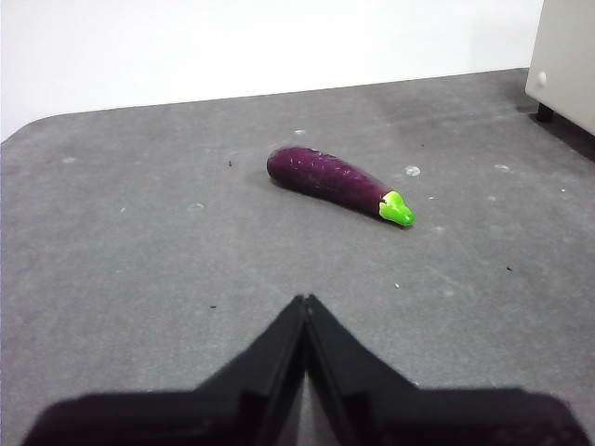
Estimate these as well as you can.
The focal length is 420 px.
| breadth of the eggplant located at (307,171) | 38 mm |
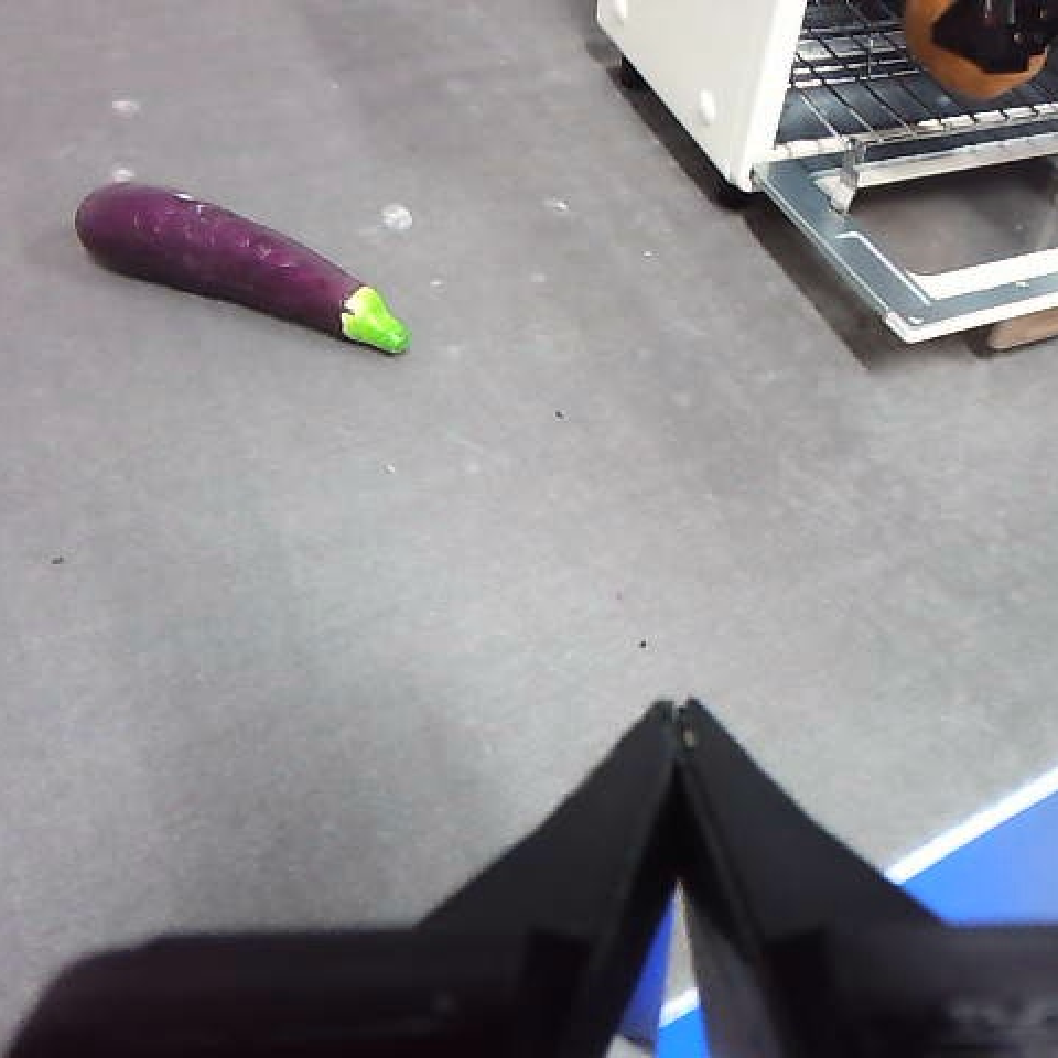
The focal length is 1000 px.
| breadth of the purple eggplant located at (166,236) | 37 mm |
